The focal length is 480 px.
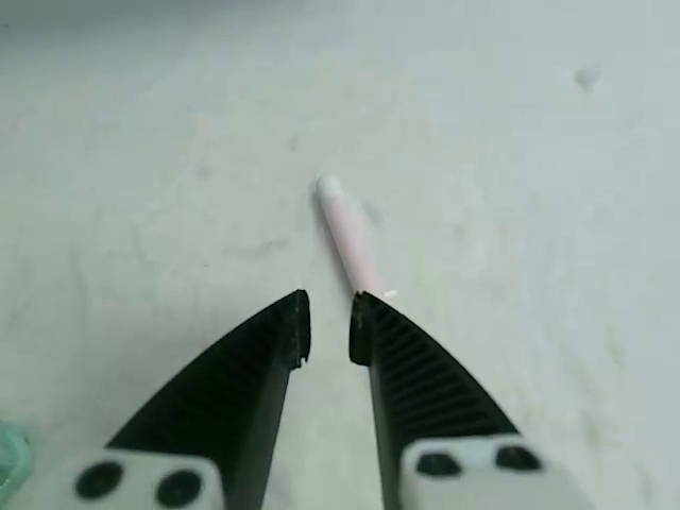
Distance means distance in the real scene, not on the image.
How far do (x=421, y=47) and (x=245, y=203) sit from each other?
7.49 inches

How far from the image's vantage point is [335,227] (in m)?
0.29

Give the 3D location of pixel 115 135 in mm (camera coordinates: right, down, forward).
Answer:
(-165, -84, 336)

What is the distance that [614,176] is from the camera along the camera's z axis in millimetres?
310

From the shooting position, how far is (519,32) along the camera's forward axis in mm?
382

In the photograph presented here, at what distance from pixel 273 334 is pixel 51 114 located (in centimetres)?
32.3

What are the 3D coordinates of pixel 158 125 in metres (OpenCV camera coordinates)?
(-0.135, -0.091, 0.339)

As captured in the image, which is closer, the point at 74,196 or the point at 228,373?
the point at 228,373

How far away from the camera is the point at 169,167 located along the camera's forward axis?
1.058ft

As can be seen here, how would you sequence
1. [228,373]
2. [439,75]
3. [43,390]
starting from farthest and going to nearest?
1. [439,75]
2. [43,390]
3. [228,373]

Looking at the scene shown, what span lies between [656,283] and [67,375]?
0.33m

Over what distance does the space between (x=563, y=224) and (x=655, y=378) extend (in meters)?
0.10

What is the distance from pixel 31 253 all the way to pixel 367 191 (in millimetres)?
209

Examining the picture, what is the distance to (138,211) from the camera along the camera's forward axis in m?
0.30

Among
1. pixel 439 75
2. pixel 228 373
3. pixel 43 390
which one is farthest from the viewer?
pixel 439 75

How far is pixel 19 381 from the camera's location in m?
0.25

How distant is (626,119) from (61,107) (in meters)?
0.40

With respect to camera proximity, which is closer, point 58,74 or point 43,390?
point 43,390

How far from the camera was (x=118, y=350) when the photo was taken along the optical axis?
26.0cm

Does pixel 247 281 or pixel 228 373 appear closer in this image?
pixel 228 373

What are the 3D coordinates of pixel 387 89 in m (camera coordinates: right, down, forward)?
(0.027, -0.122, 0.353)

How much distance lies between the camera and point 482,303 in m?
0.27

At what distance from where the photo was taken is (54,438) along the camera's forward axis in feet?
0.78
